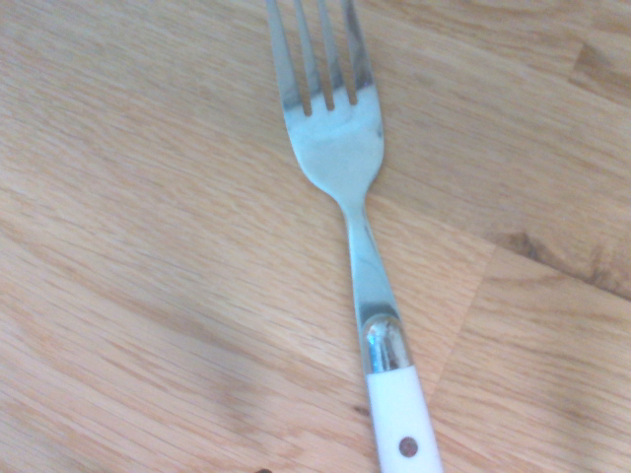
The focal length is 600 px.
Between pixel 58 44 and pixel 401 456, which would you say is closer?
pixel 401 456

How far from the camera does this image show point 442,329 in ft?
0.560

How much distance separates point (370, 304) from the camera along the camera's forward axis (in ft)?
0.555

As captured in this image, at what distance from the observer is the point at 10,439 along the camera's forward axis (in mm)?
178

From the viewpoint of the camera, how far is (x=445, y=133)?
6.91 inches

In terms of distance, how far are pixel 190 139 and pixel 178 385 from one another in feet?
0.240

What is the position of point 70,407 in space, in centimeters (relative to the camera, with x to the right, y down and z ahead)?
(-7.2, 5.2, 17.7)

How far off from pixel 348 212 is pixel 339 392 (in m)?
0.052

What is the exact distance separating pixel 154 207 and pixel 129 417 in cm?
6.2

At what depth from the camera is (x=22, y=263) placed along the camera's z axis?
181 millimetres

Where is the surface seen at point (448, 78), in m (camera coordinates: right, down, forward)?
(0.039, -0.045, 0.177)

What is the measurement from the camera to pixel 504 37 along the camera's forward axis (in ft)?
0.580

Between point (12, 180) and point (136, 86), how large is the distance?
47 millimetres

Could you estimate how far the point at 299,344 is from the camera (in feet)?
0.570

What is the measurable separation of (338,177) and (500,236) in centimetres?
4.9

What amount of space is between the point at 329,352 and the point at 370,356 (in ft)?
0.042

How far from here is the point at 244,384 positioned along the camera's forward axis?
17.4 cm

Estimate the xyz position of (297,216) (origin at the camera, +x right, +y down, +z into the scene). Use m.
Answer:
(-0.006, -0.004, 0.176)

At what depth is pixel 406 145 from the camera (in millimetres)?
176
